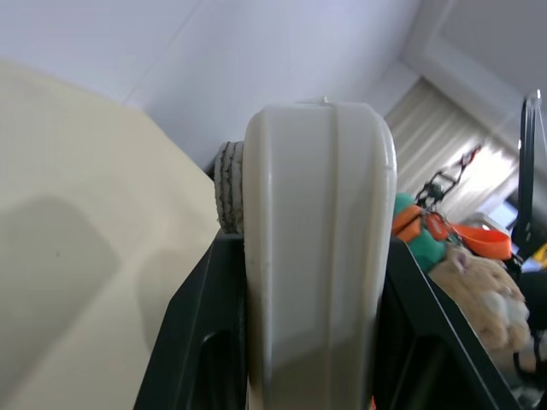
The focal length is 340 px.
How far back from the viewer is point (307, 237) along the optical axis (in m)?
0.064

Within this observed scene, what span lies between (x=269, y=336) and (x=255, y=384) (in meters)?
0.012

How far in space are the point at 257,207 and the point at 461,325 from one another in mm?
43

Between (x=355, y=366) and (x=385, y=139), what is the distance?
0.045 m

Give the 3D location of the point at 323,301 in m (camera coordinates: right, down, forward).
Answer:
(0.010, 0.018, 0.064)

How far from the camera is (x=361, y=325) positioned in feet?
0.211

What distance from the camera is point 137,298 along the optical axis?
1.035ft

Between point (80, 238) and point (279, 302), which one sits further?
point (80, 238)

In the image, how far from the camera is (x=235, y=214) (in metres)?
0.076

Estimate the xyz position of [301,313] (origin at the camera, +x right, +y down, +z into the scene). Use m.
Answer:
(0.005, 0.021, 0.064)

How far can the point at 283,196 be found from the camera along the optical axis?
2.55 inches

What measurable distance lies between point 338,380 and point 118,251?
33.0cm

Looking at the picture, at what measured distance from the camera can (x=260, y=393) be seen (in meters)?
0.067

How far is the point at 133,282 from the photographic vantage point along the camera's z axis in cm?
33.0

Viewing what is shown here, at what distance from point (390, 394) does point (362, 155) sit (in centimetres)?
4.5

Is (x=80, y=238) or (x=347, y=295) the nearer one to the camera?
(x=347, y=295)

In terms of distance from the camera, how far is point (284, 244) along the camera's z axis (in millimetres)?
64

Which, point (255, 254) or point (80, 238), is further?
point (80, 238)

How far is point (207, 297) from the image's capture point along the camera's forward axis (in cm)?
6.2

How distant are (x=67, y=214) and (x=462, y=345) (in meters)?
0.361

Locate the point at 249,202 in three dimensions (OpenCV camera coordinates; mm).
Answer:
(-5, -1, 67)
